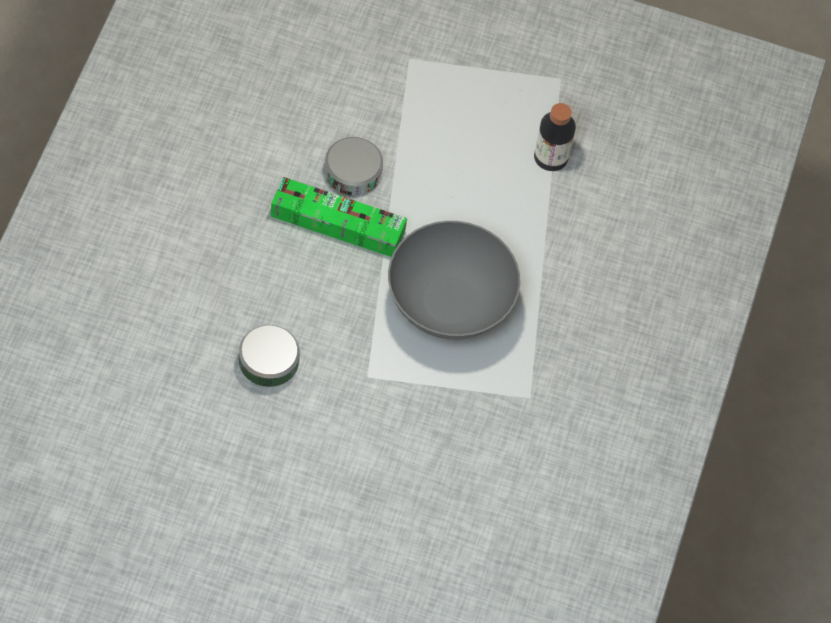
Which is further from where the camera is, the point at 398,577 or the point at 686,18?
the point at 686,18

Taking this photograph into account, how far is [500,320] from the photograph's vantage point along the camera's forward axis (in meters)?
3.689

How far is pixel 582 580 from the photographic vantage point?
3.581m

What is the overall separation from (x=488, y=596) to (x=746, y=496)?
1083 millimetres

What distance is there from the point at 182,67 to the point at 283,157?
21.7 cm

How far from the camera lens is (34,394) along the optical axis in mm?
3655

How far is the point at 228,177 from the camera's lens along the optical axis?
385.2 centimetres

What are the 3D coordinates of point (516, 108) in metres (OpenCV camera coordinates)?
(0.152, -0.305, 3.949)

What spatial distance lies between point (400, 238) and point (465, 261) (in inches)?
3.92

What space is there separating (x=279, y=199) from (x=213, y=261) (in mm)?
131

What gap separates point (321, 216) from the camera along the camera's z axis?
378.5 cm

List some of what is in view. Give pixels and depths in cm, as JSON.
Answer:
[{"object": "box", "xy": [337, 216], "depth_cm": 378.7}]

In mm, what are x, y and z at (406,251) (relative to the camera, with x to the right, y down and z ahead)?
(-13, -86, 3755)

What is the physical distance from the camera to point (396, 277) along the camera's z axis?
3743mm

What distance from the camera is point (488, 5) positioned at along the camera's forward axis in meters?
4.039

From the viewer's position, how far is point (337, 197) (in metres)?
3.803

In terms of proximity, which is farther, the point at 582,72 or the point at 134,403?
the point at 582,72
